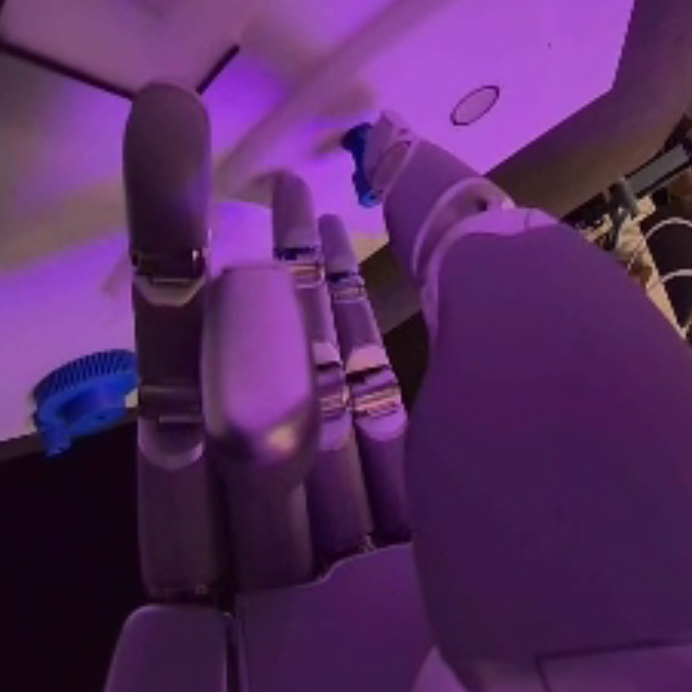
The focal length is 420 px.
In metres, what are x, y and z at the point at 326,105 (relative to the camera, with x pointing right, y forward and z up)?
(-0.008, 0.112, 0.056)

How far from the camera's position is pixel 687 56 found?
7.71 inches

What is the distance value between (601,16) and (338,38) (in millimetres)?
117

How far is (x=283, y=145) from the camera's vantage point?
0.403ft

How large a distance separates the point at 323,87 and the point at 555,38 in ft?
0.32

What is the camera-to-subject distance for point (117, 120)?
0.09 metres

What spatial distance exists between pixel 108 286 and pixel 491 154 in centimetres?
19.4

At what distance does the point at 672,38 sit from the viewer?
16.5 cm

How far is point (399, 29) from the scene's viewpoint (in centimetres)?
9.5

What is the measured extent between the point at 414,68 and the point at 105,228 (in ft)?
0.35

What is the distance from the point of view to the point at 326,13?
0.09 metres

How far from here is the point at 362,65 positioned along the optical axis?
0.10 m

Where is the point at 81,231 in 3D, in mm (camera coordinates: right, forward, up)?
(-85, 117, 26)

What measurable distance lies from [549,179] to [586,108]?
0.367 feet

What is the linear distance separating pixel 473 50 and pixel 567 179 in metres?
0.32

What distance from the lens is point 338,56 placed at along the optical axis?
99 millimetres

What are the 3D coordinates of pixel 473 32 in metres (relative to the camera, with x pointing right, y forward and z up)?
(0.036, 0.106, 0.077)

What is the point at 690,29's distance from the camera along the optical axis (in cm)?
15.9
